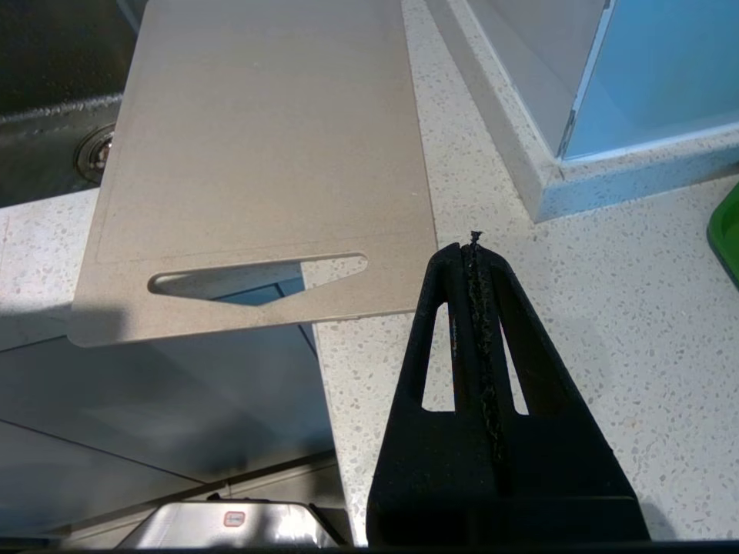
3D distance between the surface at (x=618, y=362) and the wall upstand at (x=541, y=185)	13.1cm
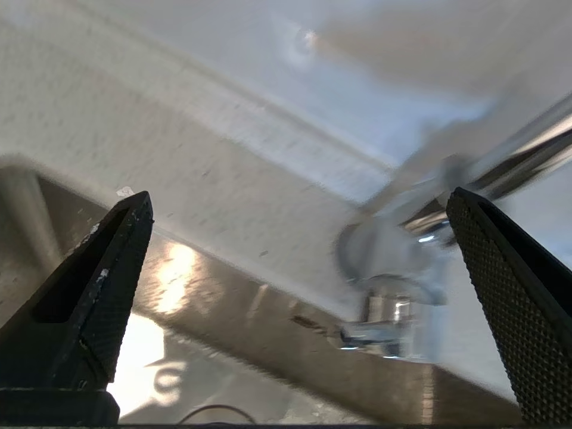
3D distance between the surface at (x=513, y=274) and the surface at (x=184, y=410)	41.0cm
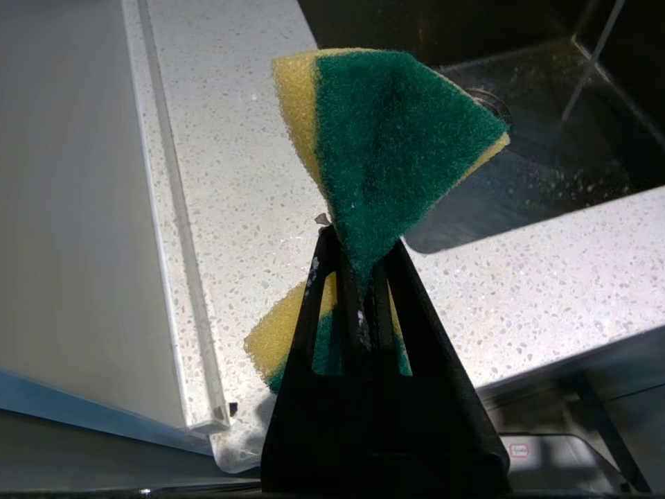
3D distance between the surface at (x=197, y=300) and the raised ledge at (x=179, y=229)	6.2cm
